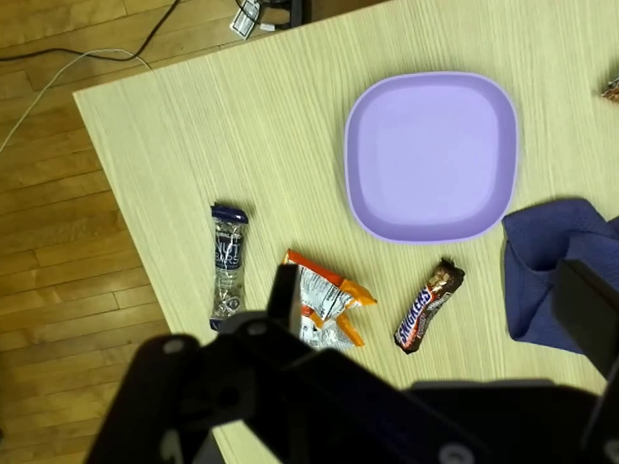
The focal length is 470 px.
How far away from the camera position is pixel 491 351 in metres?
0.588

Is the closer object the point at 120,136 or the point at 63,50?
the point at 120,136

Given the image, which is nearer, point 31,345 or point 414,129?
point 414,129

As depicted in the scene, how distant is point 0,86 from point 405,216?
122.2 cm

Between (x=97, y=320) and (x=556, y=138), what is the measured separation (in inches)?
54.29

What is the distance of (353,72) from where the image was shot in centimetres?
50.4

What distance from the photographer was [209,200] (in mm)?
565

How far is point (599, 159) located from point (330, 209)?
0.306 m

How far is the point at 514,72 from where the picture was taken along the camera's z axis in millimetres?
489

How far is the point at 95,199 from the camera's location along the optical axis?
4.421ft

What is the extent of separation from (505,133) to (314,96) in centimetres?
20.9

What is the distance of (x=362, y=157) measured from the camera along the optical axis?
0.533 metres

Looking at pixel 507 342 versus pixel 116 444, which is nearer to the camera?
pixel 116 444

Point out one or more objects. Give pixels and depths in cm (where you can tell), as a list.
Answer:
- nut bar (227, 264): 56.3 cm
- lilac plate (432, 154): 52.4 cm
- crumpled dark blue cloth (592, 258)

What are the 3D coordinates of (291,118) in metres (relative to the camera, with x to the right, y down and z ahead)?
(-0.019, -0.126, 0.526)

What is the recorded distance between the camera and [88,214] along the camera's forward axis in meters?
1.363

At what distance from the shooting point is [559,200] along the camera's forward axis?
52.6 cm

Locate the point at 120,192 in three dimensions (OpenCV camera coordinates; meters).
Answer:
(-0.223, -0.047, 0.574)
